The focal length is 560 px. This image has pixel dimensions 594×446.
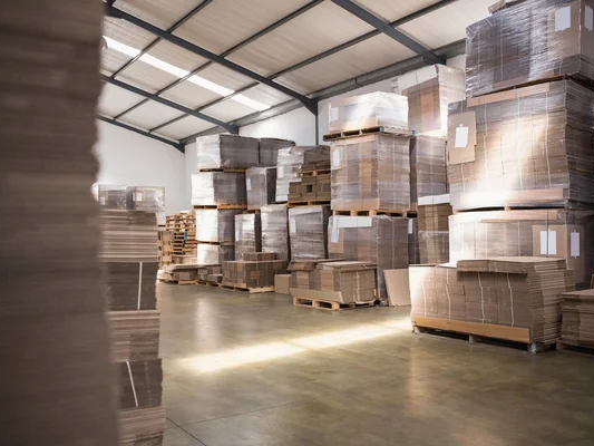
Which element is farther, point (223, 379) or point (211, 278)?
point (211, 278)

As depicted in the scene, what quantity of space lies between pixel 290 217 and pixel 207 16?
5263 millimetres

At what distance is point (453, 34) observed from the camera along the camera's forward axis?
10.9 meters

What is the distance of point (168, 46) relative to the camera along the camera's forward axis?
49.3 feet

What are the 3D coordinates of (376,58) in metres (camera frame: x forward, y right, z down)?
(12.65, 1.79, -3.71)

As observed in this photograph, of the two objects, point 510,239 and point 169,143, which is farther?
point 169,143

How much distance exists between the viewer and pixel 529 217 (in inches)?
243

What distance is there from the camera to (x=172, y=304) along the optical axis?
9.94 meters

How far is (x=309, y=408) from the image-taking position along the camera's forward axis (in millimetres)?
3878

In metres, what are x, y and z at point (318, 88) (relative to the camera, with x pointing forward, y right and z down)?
(15.03, 0.57, -3.61)

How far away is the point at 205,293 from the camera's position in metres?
11.7

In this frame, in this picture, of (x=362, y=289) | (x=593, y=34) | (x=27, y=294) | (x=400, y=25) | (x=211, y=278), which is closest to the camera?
(x=27, y=294)

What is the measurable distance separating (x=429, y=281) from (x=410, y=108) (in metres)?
4.55

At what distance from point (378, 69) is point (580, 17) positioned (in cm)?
748

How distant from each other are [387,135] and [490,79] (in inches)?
100

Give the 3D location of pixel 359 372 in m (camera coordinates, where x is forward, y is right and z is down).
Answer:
(4.84, 0.54, 1.30)

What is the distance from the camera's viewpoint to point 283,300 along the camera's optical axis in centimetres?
1011

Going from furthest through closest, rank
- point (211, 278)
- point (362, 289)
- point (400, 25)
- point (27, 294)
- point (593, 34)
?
point (211, 278), point (400, 25), point (362, 289), point (593, 34), point (27, 294)

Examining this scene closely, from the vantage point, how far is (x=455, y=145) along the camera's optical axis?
22.5 feet

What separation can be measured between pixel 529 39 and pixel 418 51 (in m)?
5.52

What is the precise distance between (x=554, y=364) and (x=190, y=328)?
440cm

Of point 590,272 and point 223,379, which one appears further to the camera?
point 590,272

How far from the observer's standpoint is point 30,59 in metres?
0.69
